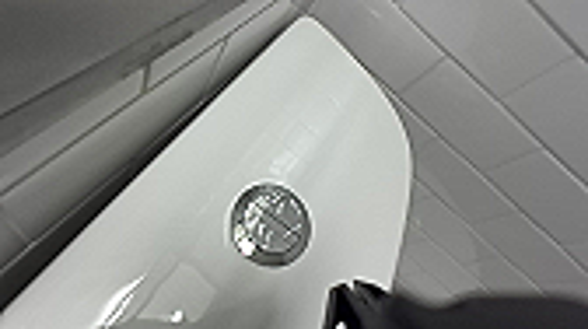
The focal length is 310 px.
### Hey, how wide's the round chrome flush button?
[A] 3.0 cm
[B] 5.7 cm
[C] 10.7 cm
B

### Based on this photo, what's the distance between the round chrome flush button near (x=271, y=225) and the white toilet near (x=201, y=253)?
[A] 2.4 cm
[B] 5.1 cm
B

